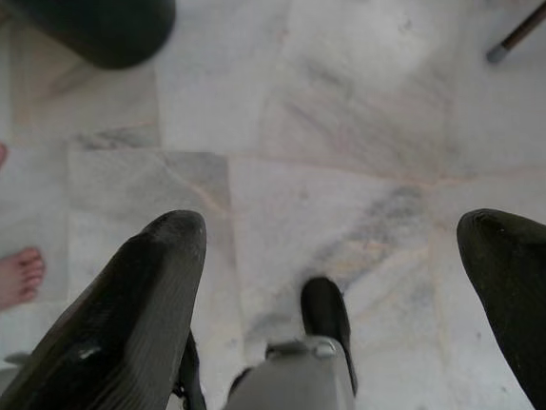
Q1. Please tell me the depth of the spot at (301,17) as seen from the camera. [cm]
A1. Roughly 71.9 centimeters from the viewpoint.

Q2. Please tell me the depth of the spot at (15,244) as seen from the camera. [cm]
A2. The camera is 77.8 centimeters from the spot at (15,244).

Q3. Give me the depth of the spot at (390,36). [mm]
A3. Maybe 696 millimeters.

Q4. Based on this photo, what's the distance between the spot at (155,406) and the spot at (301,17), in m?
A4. The distance is about 0.762 meters.

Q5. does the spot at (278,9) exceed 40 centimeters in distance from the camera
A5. Yep

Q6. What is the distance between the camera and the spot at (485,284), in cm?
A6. 9.0 centimeters from the camera.

